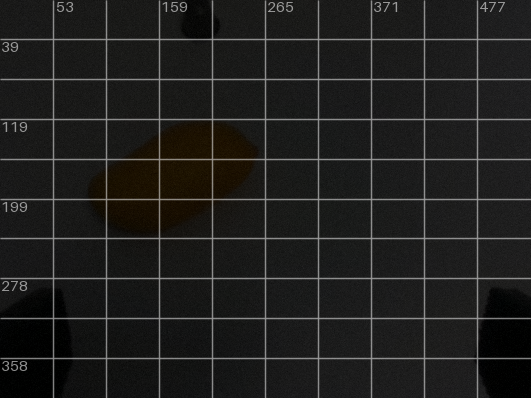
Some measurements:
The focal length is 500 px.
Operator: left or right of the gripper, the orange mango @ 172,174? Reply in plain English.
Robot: Left, judging by the image.
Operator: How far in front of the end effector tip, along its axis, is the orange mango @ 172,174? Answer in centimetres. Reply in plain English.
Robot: Looks like 22.3 centimeters.
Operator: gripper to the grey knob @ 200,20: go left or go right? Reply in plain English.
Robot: Left, judging by the image.
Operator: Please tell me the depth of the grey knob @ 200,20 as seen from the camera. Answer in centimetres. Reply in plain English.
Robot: It's 44.5 centimeters away.
